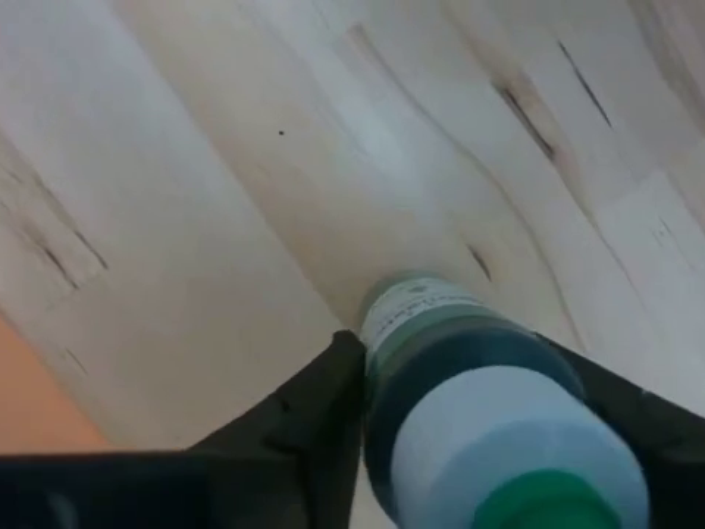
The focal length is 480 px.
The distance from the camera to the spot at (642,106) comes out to 137 mm.
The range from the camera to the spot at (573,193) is 140 mm.
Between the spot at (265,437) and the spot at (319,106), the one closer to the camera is the spot at (265,437).
